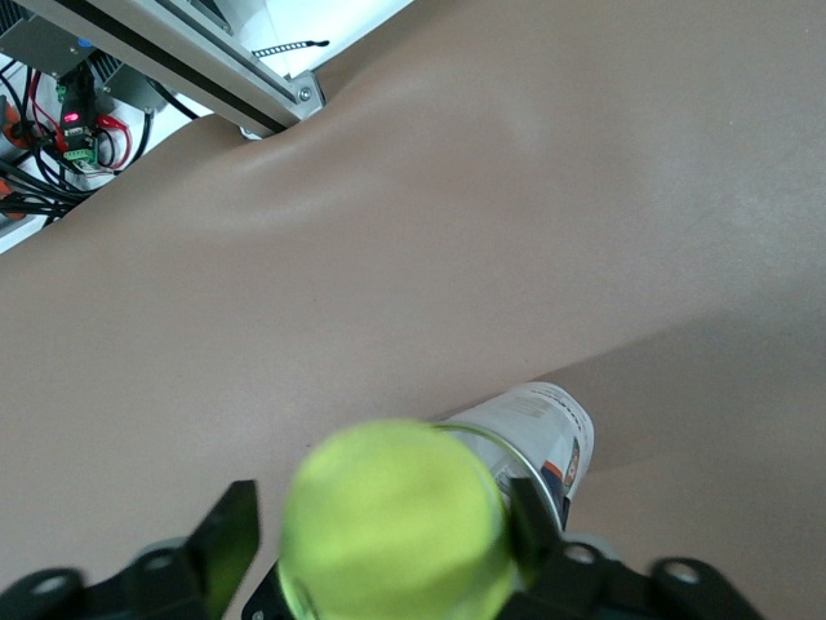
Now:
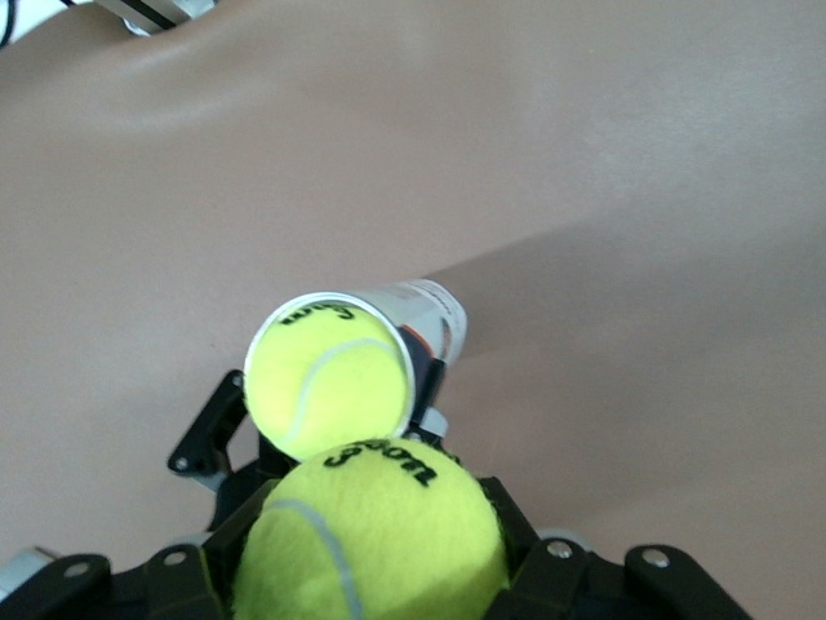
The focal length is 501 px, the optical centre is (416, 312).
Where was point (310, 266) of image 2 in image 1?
[413, 363]
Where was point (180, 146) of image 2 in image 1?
[283, 241]
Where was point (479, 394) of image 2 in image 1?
[610, 516]
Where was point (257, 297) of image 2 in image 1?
[356, 395]
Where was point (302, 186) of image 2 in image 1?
[405, 278]
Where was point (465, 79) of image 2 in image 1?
[582, 161]
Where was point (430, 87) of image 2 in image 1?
[543, 171]
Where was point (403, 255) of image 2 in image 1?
[516, 351]
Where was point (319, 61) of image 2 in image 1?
[424, 152]
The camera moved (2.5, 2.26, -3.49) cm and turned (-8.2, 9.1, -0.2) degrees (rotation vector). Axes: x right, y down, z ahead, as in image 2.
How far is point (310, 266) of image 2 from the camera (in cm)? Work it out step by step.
In image 1: (413, 363)
Lens distortion: small
With the camera's turn undone = (413, 363) rotated by (8.2, -9.1, 0.2) degrees = (333, 291)
Parallax in y = 291 - 266 = 25 px
Pixels from centre = 291 - 312 = -21 px
Depth = (focal length * move down - pixels from centre * move ahead) / parallax = (501 * 2.26 - (-21) * (-3.49)) / 25 = (1132.26 - 73.29) / 25 = 1058.97 / 25 = 42.4 cm
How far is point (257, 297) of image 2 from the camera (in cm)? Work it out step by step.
In image 1: (356, 395)
Lens distortion: small
With the camera's turn undone = (356, 395) rotated by (8.2, -9.1, 0.2) degrees = (274, 324)
Parallax in y = 324 - 297 = 27 px
Pixels from centre = 324 - 312 = 12 px
Depth = (focal length * move down - pixels from centre * move ahead) / parallax = (501 * 2.26 - 12 * (-3.49)) / 27 = (1132.26 - (-41.88)) / 27 = 1174.14 / 27 = 43.5 cm
